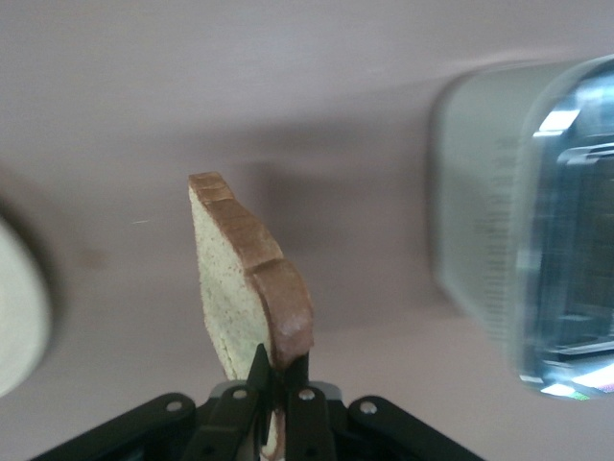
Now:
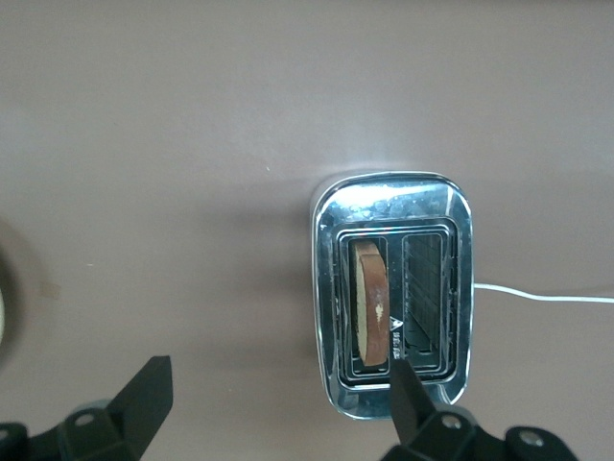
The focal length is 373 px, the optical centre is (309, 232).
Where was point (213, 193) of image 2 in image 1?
[301, 110]
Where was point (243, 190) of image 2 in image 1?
[341, 103]
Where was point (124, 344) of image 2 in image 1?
[197, 314]
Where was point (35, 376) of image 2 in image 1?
[95, 359]
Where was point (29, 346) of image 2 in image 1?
[81, 326]
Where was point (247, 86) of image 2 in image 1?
out of view
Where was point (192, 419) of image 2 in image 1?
hidden
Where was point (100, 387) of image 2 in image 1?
[174, 364]
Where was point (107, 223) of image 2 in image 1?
[158, 164]
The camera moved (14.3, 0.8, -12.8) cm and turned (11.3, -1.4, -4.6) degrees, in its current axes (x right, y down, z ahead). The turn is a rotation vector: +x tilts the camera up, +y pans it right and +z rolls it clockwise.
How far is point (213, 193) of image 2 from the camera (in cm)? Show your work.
In image 1: (301, 110)
Lens distortion: small
Corrected for the turn = (301, 110) rotated by (-11.3, 1.4, 4.6) degrees = (317, 187)
Disparity in x = 317 − 213 = 104 px
Pixels from centre = 317 − 309 = 8 px
Depth = (focal length × move right − pixels from centre × move ahead) ÷ disparity = (373 × 14.3 − 8 × (-12.8)) ÷ 104 = (5333.9 − (-102.4)) ÷ 104 = 5436.3 ÷ 104 = 52.3 cm
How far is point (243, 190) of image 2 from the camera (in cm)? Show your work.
In image 1: (341, 103)
Lens distortion: small
Corrected for the turn = (341, 103) rotated by (-11.3, 1.4, 4.6) degrees = (355, 184)
Disparity in x = 355 − 243 = 112 px
Pixels from centre = 355 − 309 = 46 px
Depth = (focal length × move right − pixels from centre × move ahead) ÷ disparity = (373 × 14.3 − 46 × (-12.8)) ÷ 112 = (5333.9 − (-588.8)) ÷ 112 = 5922.7 ÷ 112 = 52.9 cm
